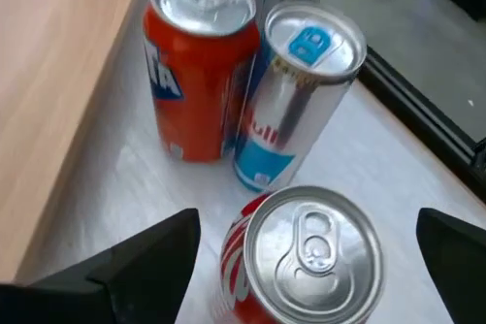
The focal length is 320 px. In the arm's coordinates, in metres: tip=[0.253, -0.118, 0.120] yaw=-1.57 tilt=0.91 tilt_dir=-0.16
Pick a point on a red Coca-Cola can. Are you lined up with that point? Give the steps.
Red Coca-Cola can: pixel (301, 267)
Where the gripper would land, going straight down: (303, 238)
Offset right in the image: about -0.001 m
Offset up in the image: about -0.011 m
Image right, in the arm's axes = (cos(yaw), sin(yaw)) = (cos(-1.57), sin(-1.57)) = (0.001, -1.000)
Image up, in the arm's axes = (-sin(yaw), cos(yaw)) = (1.000, 0.001)
Move = offset right * image right + offset up * image up = -0.001 * (0.001, -1.000) + (-0.011) * (1.000, 0.001) = (-0.011, 0.001) m
Goal = tip + move = (0.253, -0.118) + (-0.011, 0.001) = (0.242, -0.117) m
Length of the move = sqrt((-0.011)^2 + 0.001^2) = 0.011 m
Lined up (within 0.02 m)? 0.011 < 0.02, so yes
